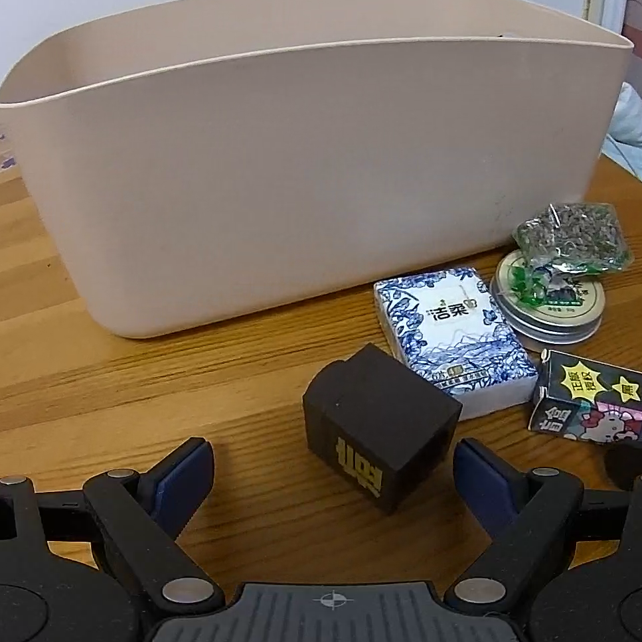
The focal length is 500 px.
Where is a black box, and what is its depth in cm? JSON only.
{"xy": [382, 425], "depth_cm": 14.5}
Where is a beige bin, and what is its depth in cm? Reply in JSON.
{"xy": [223, 155], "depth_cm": 14.8}
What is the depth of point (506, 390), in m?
0.17
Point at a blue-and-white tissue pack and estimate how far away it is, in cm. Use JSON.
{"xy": [444, 326], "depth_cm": 18.5}
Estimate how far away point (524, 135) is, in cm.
18.7
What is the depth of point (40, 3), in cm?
40.4
